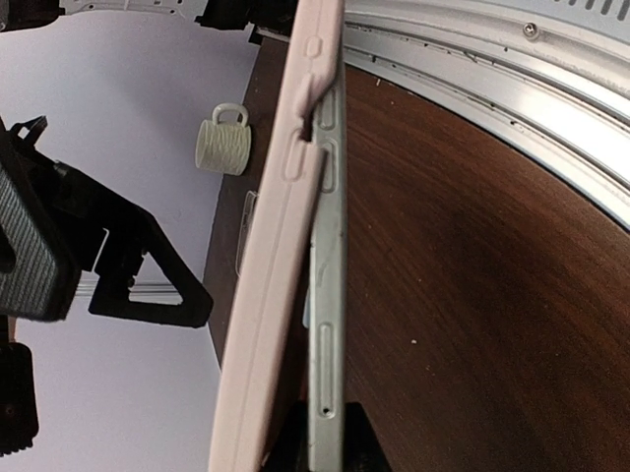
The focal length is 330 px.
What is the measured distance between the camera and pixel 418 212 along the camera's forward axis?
24.2 centimetres

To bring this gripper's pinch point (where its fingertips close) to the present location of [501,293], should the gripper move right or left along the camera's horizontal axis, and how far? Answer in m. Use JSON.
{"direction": "right", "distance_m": 0.108}

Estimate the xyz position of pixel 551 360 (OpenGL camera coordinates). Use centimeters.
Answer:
(12.8, -6.4, -14.9)

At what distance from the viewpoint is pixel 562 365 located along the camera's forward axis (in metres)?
0.143

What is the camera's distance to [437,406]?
21.6 centimetres

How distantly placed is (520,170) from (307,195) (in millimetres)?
165

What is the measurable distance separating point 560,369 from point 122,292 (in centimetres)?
24.6

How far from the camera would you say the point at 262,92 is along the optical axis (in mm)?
535

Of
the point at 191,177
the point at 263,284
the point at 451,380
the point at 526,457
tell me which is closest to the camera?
the point at 263,284

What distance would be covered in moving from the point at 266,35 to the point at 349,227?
0.468 m

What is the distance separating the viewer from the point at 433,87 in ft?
0.738

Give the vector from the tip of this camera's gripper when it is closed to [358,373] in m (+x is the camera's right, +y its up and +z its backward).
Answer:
(0.032, -0.067, -0.203)

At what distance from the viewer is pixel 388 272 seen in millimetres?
269

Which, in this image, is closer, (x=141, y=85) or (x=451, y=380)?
(x=451, y=380)

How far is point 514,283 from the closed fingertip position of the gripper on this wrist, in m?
0.142

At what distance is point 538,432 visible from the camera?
0.147 m

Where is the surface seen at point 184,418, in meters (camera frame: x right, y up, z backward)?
(-0.312, -0.386, -0.632)

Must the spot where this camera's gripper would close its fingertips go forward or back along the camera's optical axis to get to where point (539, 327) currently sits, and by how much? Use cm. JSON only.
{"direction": "forward", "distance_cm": 6.5}

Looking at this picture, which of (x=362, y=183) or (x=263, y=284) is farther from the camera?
(x=362, y=183)

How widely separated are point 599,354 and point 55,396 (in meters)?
0.905

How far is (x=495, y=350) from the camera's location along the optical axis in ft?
0.595

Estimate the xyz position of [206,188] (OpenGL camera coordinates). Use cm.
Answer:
(-29.2, 14.5, -78.1)

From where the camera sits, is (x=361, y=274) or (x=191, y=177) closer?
(x=361, y=274)

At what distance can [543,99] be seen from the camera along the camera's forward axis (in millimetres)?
152

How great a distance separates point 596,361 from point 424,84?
0.226m

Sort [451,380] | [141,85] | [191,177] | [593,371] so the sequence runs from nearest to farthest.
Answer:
[593,371], [451,380], [141,85], [191,177]

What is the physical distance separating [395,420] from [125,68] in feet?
2.403
